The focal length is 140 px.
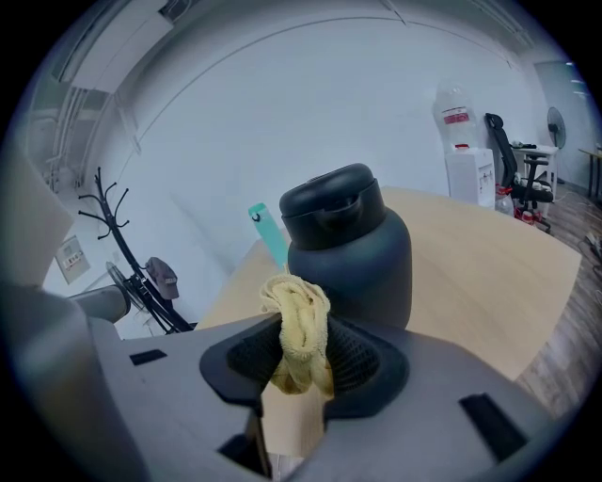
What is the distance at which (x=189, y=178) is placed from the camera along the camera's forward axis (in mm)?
900

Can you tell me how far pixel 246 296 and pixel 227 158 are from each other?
93.5cm

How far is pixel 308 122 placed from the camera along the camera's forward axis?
29.90 inches

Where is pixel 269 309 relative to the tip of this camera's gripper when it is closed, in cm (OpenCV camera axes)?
(-2.0, 0.1, 0.1)

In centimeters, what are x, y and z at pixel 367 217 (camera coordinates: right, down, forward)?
(4.8, -1.9, 10.3)

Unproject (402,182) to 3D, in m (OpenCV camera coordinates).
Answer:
(0.713, -0.437, 0.877)

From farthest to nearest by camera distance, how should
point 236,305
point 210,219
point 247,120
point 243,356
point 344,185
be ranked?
point 210,219 > point 247,120 > point 236,305 > point 344,185 > point 243,356

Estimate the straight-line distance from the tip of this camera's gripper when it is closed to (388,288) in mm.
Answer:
86

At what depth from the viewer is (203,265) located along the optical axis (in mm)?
1205

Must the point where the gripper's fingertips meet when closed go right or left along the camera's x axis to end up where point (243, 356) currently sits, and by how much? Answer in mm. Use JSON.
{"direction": "left", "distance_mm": 26}

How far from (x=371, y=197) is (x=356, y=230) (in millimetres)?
28

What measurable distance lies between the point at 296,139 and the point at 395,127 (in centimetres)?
69.0

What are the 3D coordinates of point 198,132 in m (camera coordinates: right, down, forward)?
(-0.775, -0.817, 0.765)

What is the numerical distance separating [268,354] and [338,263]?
85 millimetres

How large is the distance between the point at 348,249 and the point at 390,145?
3.619 feet

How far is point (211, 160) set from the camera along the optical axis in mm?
856

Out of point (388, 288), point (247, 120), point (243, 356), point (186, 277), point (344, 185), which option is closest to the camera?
point (243, 356)

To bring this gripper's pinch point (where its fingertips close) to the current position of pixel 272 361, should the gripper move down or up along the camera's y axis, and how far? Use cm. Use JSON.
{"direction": "down", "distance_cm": 3.5}

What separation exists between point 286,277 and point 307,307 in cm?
3.0

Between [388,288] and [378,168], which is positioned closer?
[388,288]

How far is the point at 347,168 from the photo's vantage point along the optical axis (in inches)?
3.99

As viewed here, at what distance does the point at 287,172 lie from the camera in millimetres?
894

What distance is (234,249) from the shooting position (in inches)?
44.54

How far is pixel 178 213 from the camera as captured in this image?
3.308 feet

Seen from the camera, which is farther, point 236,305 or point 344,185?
point 236,305

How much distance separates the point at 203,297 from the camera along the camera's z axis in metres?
1.38
